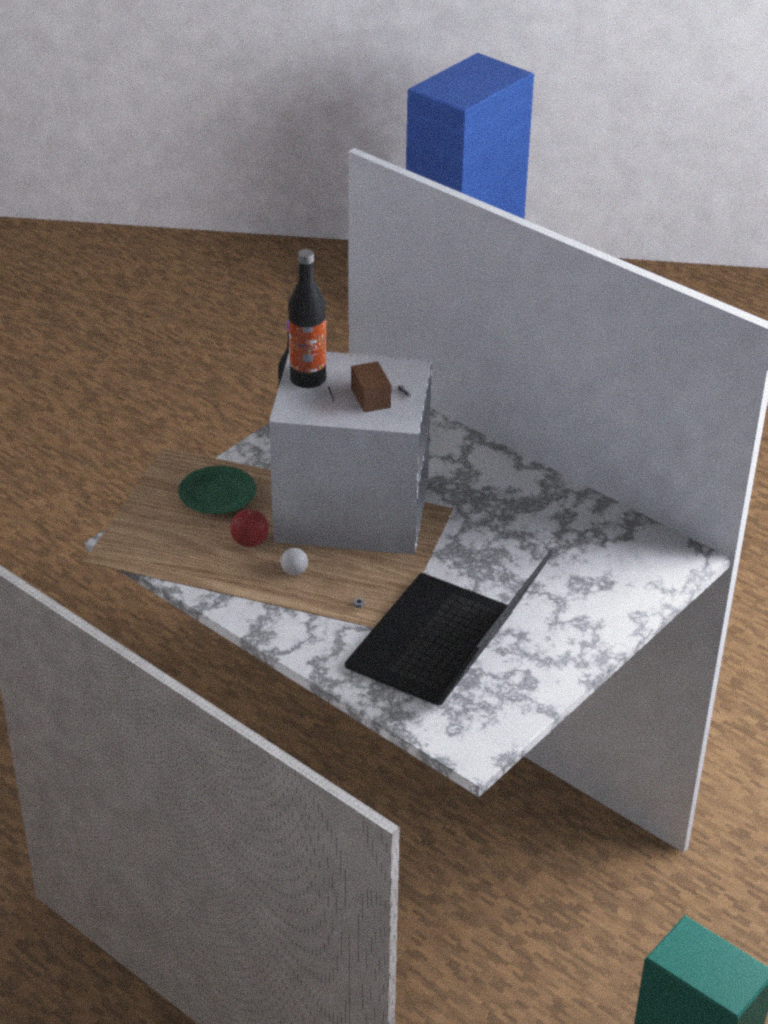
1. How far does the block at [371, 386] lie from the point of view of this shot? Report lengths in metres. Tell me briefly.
It's about 3.7 metres away.
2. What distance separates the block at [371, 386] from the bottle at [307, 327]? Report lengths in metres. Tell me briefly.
The distance is about 0.2 metres.
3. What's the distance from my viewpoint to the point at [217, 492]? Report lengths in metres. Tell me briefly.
4.0 metres, roughly.
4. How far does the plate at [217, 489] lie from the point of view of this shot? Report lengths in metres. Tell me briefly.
4.0 metres or so.
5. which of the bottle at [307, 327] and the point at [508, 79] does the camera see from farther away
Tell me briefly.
My answer is the point at [508, 79].
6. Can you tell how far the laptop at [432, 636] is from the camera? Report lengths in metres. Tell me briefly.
The depth is 3.6 metres.
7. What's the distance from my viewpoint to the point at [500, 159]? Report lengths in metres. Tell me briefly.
It's roughly 5.7 metres from the lens.
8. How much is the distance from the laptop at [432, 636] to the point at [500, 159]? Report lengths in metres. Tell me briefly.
About 2.4 metres.
